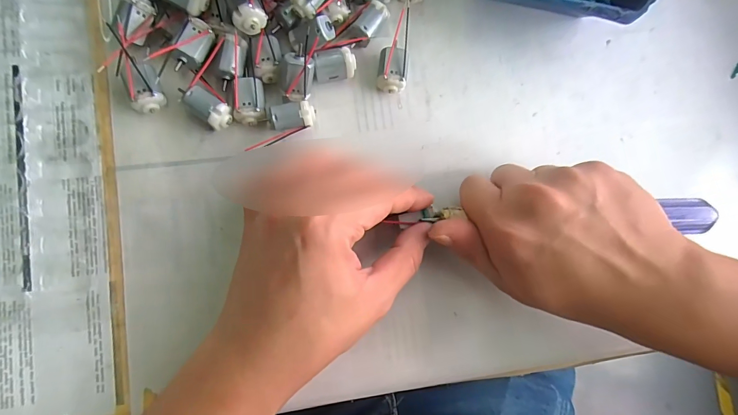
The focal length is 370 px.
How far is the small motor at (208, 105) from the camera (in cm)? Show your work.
Opposite edges: (180, 88), (229, 125)
Real size: about 3.8 cm
Size in pixels = sqrt((229 - 180)^2 + (125 - 88)^2) = 61 px
Depth = focal length * real size / size in pixels = 370 * 3.8 / 61 = 23.0 cm
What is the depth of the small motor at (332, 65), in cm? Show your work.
Opposite edges: (314, 64), (356, 64)
Real size: about 2.7 cm
Size in pixels = 356 - 314 = 42 px
Depth = focal length * real size / size in pixels = 370 * 2.7 / 42 = 23.8 cm
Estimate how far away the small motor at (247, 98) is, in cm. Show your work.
Opposite edges: (250, 77), (250, 125)
Real size: about 3.1 cm
Size in pixels = 125 - 77 = 48 px
Depth = focal length * real size / size in pixels = 370 * 3.1 / 48 = 23.9 cm
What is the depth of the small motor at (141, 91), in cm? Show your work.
Opposite edges: (128, 62), (145, 113)
Real size: about 3.3 cm
Size in pixels = sqrt((145 - 128)^2 + (113 - 62)^2) = 54 px
Depth = focal length * real size / size in pixels = 370 * 3.3 / 54 = 22.6 cm
